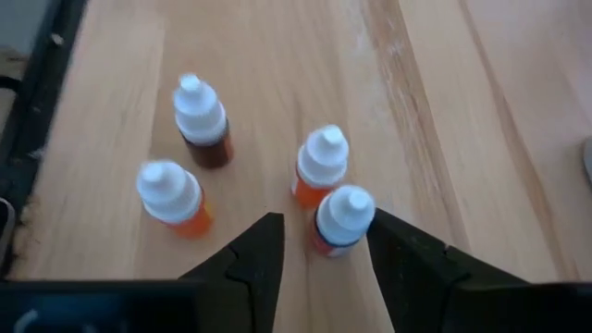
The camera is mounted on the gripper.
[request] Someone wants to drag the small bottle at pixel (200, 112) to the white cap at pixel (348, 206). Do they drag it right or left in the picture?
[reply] right
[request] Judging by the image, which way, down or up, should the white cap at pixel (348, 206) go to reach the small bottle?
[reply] up
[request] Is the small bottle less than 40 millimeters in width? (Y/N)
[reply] Y
